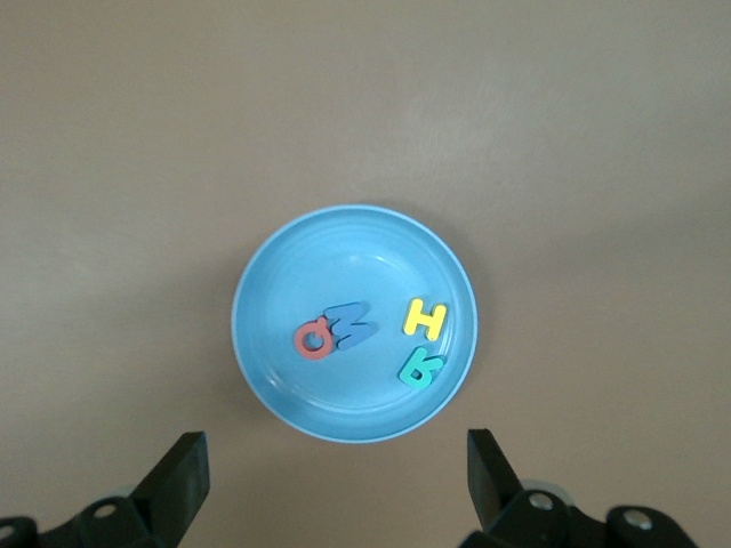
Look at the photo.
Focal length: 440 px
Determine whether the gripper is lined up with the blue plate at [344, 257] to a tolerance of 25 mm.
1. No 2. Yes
1
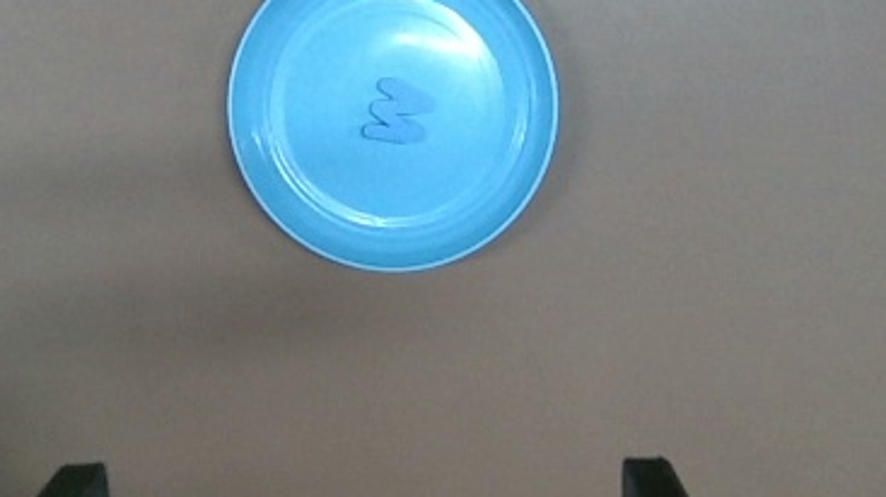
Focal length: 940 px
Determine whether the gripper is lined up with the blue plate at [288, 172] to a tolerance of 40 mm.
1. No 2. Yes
1
